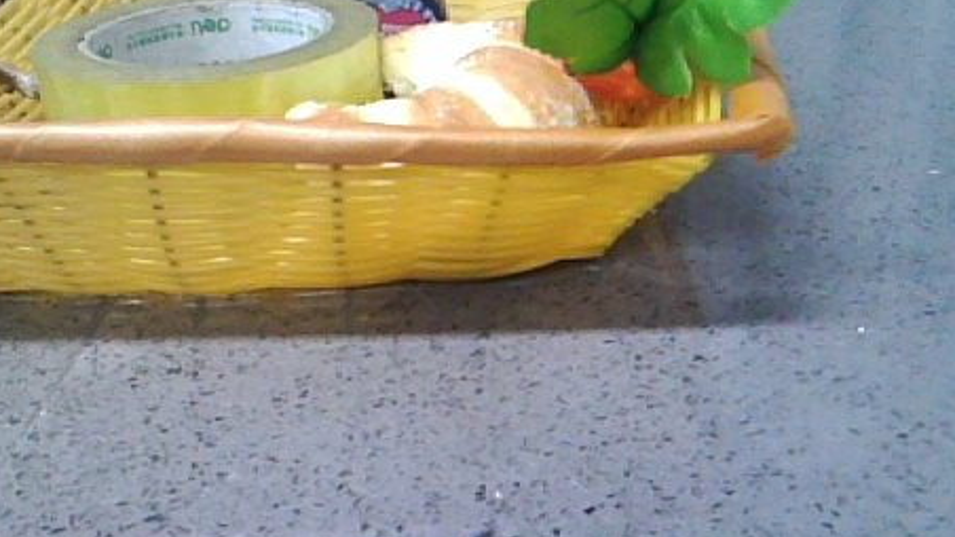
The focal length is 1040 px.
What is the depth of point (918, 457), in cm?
23.3
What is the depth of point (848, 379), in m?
0.259
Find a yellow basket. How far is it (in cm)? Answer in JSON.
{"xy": [9, 204], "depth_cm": 26.9}
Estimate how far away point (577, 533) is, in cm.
21.7
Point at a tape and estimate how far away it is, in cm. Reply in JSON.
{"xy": [225, 34], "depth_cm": 38.2}
